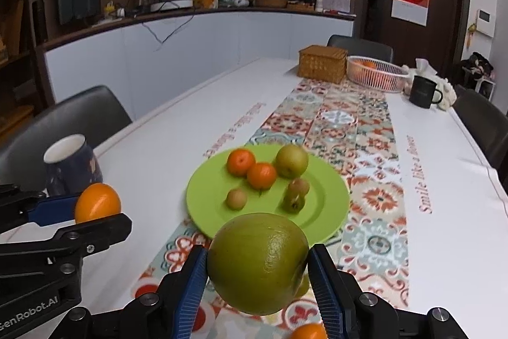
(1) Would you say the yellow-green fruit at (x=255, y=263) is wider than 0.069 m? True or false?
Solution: false
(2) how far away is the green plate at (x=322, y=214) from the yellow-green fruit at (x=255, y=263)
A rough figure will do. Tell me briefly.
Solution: roughly 0.23 m
